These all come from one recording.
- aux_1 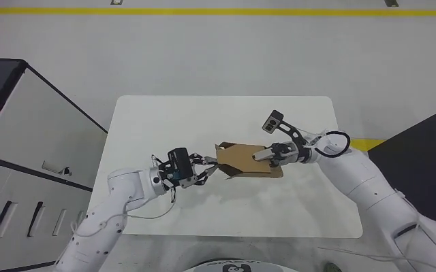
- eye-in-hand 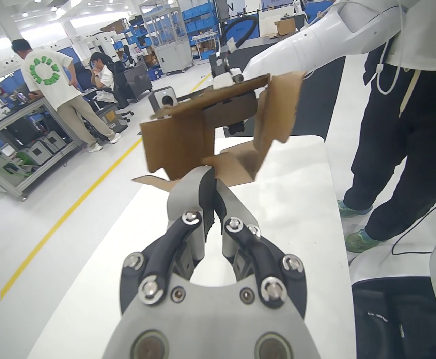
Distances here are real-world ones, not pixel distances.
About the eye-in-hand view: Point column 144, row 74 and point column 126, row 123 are one hundred ninety-two centimetres apart.
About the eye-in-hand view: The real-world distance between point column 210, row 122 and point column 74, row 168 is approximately two hundred eighty-two centimetres.
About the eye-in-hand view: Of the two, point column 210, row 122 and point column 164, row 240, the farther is point column 210, row 122.
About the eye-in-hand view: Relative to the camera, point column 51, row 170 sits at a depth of two hundred thirty-seven centimetres.
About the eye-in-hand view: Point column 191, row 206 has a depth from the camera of ten centimetres.
